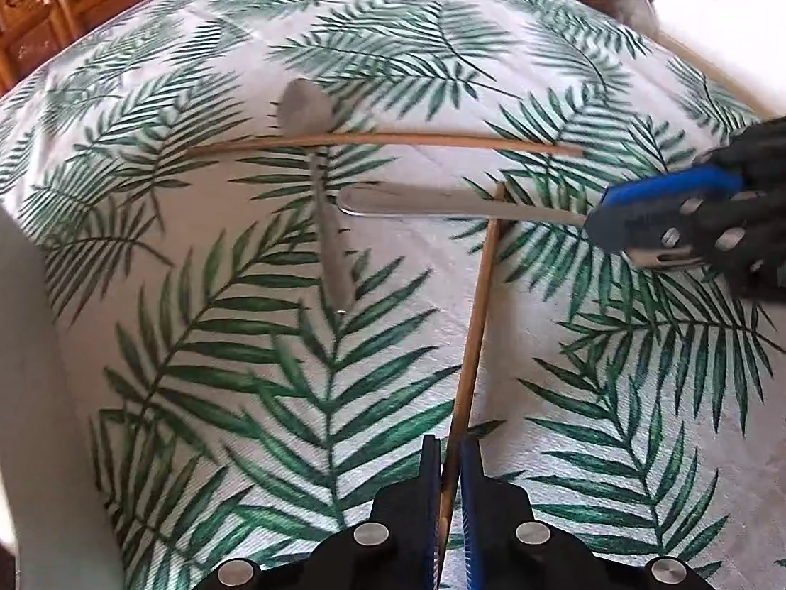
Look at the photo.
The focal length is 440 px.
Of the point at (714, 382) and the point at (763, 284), the point at (763, 284) is higher.
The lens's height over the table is 14.0cm.
